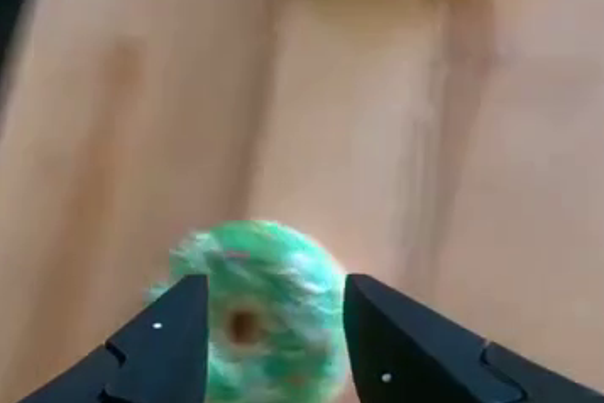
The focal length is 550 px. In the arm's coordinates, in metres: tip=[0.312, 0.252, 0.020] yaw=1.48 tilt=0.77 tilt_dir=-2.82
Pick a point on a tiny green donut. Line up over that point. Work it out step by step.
Tiny green donut: pixel (254, 329)
Spot straight below the gripper: (296, 303)
Error right in the image ≈ -0.011 m
Error up in the image ≈ -0.005 m
Image right, in the arm's axes = (cos(yaw), sin(yaw)) = (cos(1.48), sin(1.48)) = (0.091, 0.996)
Image up, in the arm's axes = (-sin(yaw), cos(yaw)) = (-0.996, 0.091)
Move = error right × image right + error up × image up = -0.011 × (0.091, 0.996) + (-0.005) × (-0.996, 0.091) = (0.004, -0.011) m
New position = tip + move = (0.312, 0.252) + (0.004, -0.011) = (0.316, 0.241) m
Length of the move = √(0.004² + (-0.011)²) = 0.012 m
Lined up already (within 0.02 m)? 0.012 < 0.02, so yes
